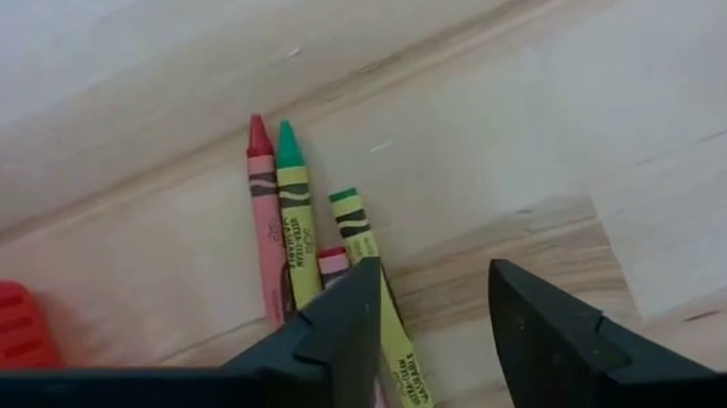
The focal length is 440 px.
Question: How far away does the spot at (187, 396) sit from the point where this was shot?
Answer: Depth: 3.6 cm.

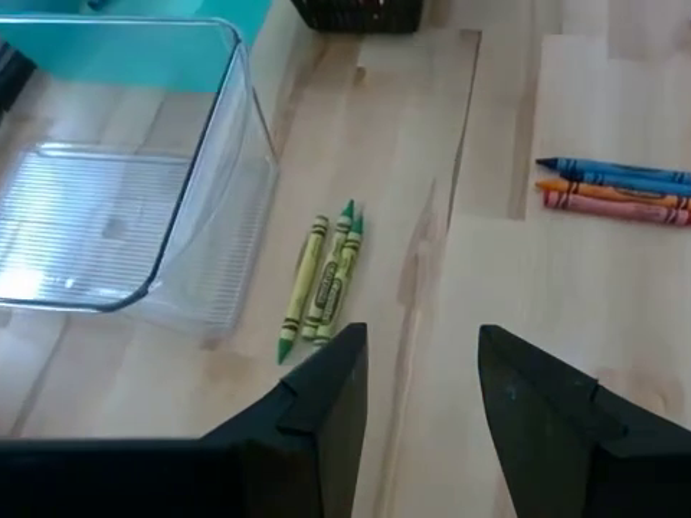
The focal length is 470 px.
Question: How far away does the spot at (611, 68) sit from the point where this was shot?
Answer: Depth: 30.4 cm.

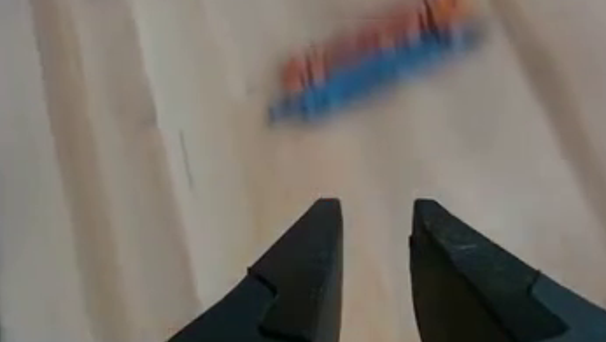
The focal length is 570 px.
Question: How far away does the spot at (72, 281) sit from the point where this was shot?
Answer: Depth: 32.0 cm.

